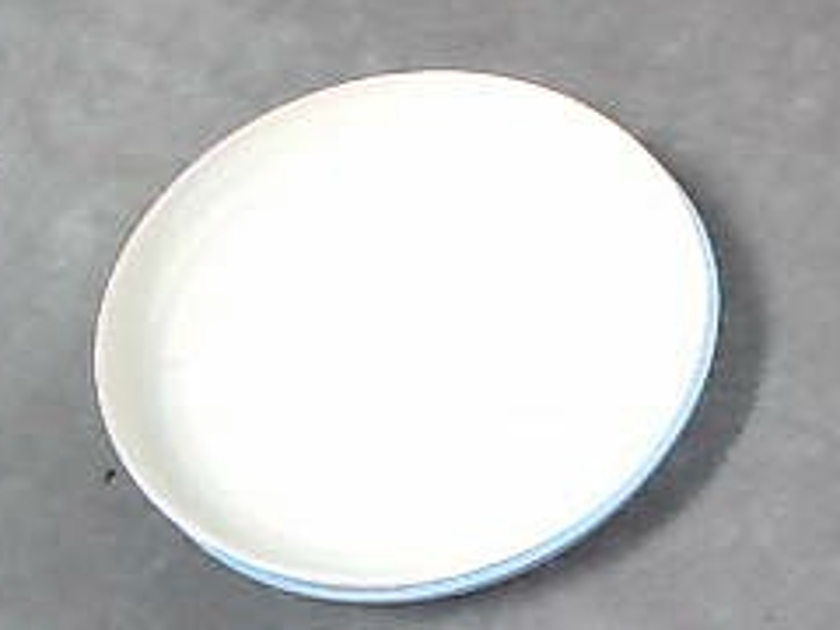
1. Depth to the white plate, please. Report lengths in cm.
roughly 53 cm
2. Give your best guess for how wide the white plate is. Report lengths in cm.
roughly 20 cm
